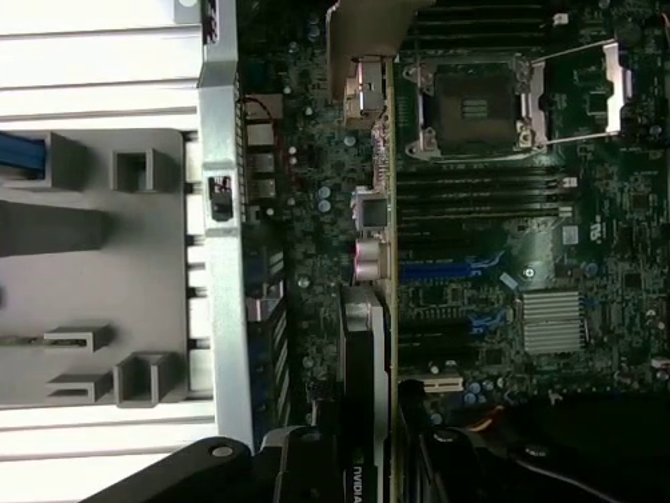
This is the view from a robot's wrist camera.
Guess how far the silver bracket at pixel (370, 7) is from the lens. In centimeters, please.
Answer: 12.4 centimeters
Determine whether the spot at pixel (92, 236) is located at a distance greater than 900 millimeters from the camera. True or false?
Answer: False
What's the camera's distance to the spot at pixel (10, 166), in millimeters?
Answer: 326 millimeters
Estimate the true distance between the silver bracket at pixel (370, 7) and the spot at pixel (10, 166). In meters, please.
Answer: 0.292 meters
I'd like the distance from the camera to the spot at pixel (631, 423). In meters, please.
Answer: 0.340 meters
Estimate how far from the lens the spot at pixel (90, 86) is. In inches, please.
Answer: 15.7 inches
